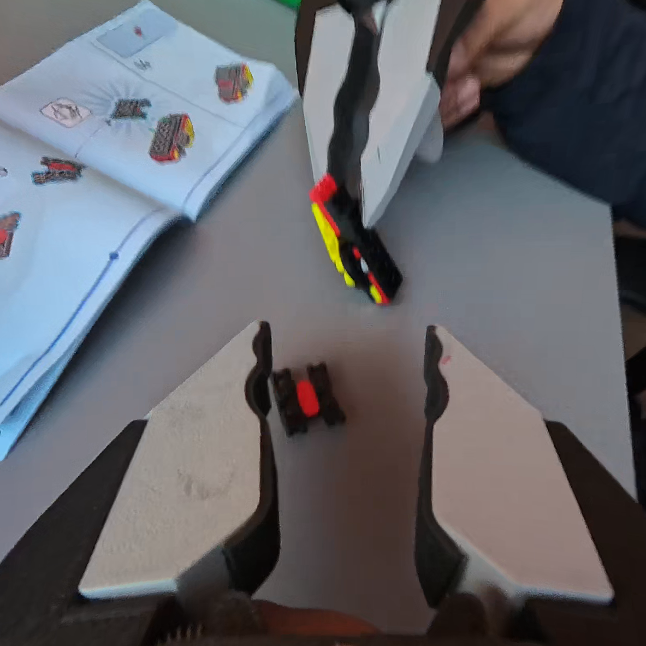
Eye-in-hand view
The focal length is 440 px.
Seen from the camera, of point (223, 592) and the grey table located at (478, 240) the further one is the grey table located at (478, 240).
Between point (520, 452) and point (429, 88), the one lying at greater depth is point (429, 88).
Straight-line distance, the grey table located at (478, 240) to point (288, 387): 166 millimetres.
